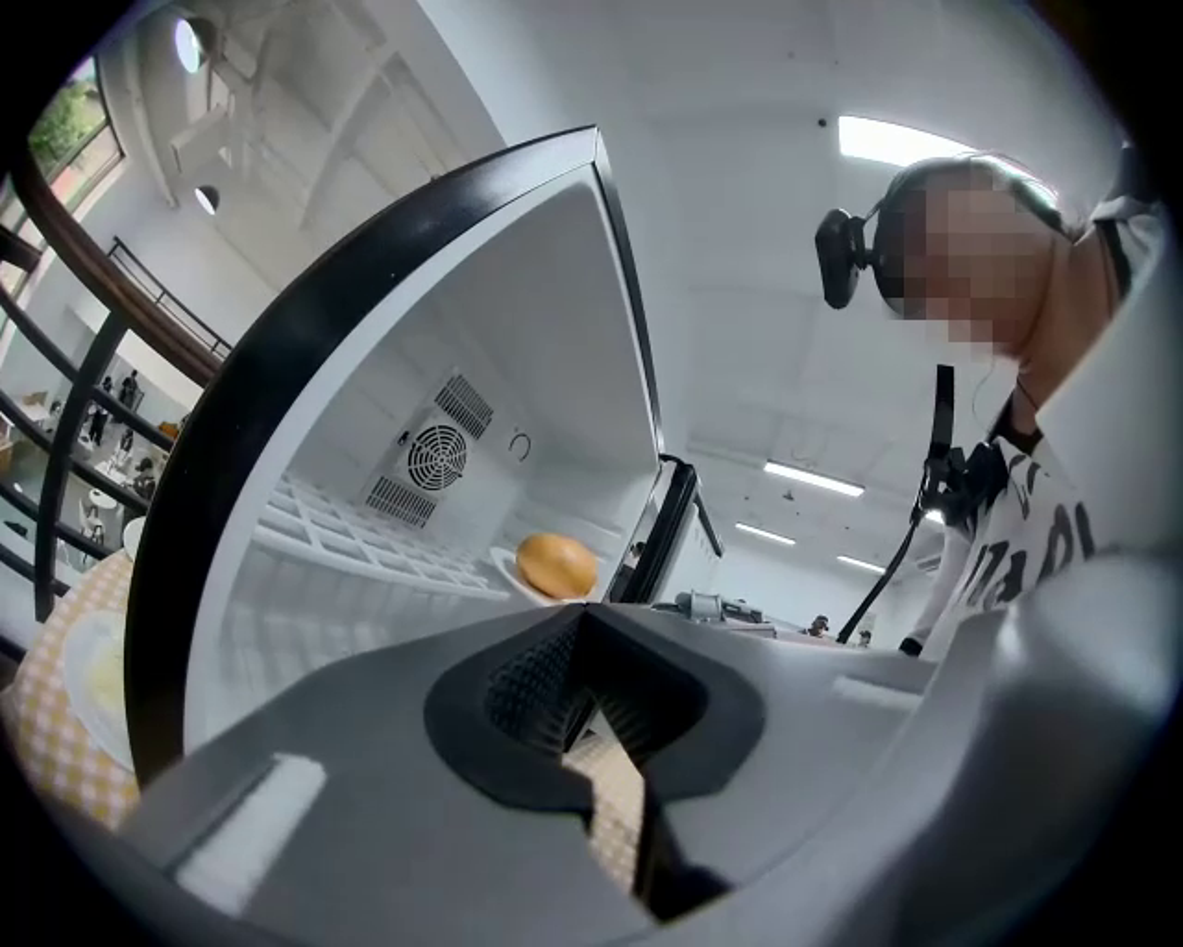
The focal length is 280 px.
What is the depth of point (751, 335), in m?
2.544
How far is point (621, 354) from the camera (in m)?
0.235
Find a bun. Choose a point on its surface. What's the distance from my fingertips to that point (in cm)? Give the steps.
Where the fingertips would meet: at (606, 598), depth ~ 11.0 cm
Bun: at (557, 563), depth ~ 31.0 cm
Forward = object depth - fingertip depth = 31.0 - 11.0 = 20.0 cm
Right of the fingertips ~ -4.2 cm
Down from the fingertips ~ 5.3 cm
Distance = sqrt(forward**2 + right**2 + down**2) = sqrt(20.0**2 + (-4.2)**2 + 5.3**2) = 21.1 cm
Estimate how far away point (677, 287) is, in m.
2.479
